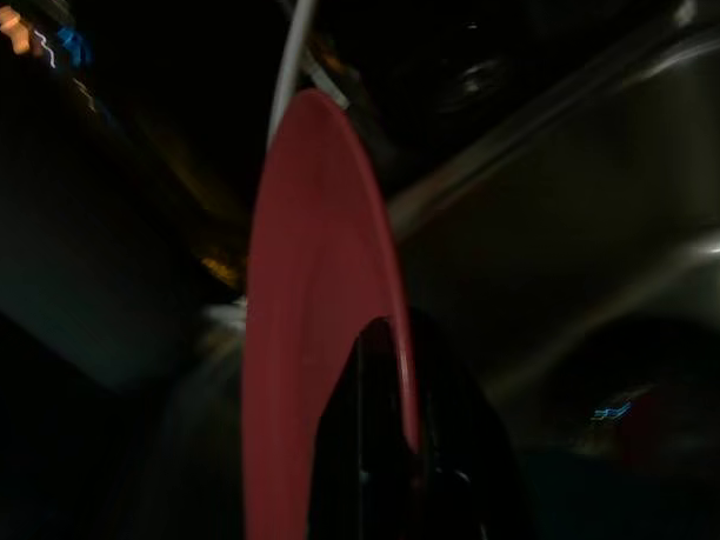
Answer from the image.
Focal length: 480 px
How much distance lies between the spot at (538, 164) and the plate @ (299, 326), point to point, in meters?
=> about 0.252 meters
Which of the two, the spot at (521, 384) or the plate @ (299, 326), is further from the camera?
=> the spot at (521, 384)
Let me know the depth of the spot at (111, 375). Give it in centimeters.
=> about 34.3 centimeters
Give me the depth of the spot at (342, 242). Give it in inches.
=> about 6.3 inches
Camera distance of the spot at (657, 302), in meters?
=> about 0.399 meters
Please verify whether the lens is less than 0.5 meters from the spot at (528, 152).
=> yes
